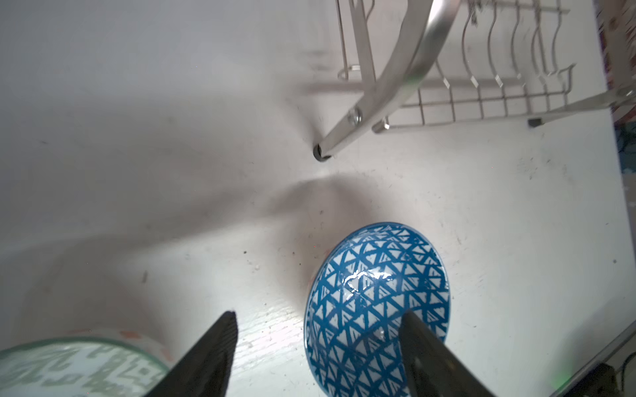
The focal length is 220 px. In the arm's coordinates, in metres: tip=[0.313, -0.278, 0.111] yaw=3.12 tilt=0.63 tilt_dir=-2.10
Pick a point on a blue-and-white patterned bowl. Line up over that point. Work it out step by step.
Blue-and-white patterned bowl: pixel (381, 276)
Where the gripper would land: (275, 268)
Gap right in the image: about 0.094 m
Gap up in the image: about -0.011 m
Image right, in the arm's axes = (cos(yaw), sin(yaw)) = (cos(3.12), sin(3.12)) = (-1.000, 0.022)
Image up, in the arm's axes = (-sin(yaw), cos(yaw)) = (-0.022, -1.000)
Move = gap right * image right + gap up * image up = 0.094 * (-1.000, 0.022) + (-0.011) * (-0.022, -1.000) = (-0.094, 0.013) m
New position = tip + move = (0.313, -0.278) + (-0.094, 0.013) = (0.219, -0.265) m
Distance to move = sqrt((-0.094)^2 + 0.013^2) = 0.095 m
Lined up already (within 0.02 m)? 0.095 >= 0.02, so no
